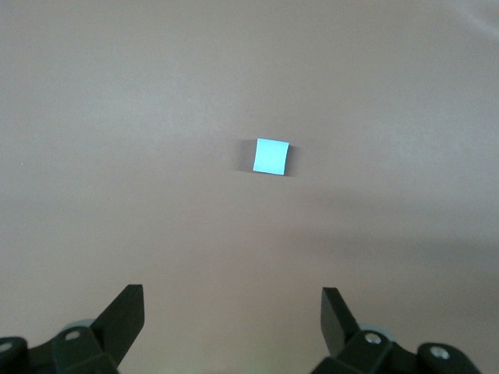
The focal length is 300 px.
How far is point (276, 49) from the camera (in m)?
0.60
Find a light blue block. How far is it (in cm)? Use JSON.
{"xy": [270, 155], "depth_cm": 57.0}
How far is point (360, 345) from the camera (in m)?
0.10
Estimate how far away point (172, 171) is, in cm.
63.9
